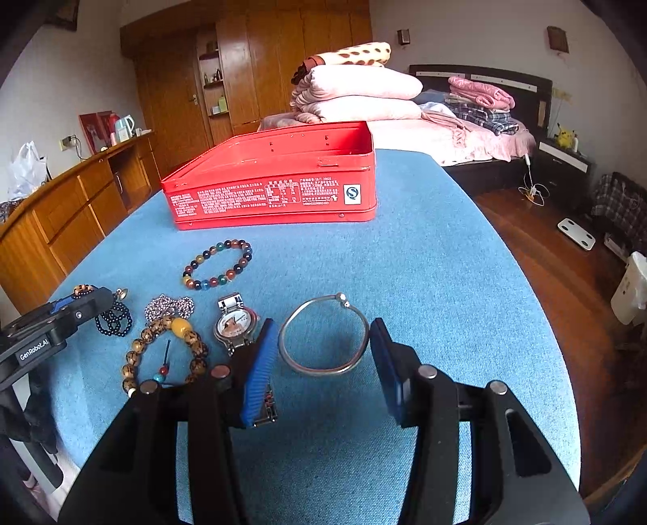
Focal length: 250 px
Query: camera to the blue-covered table at pixel (x=445, y=282) distance pls
Result: Around 17 centimeters.
Query: From the camera's viewpoint, is the open red tin at pixel (x=275, y=190) closer in than the watch at pixel (x=236, y=327)?
Result: No.
Query: Camera-wise, the spot at pixel (x=363, y=146) or the spot at pixel (x=117, y=343), which is closer?
Result: The spot at pixel (x=117, y=343).
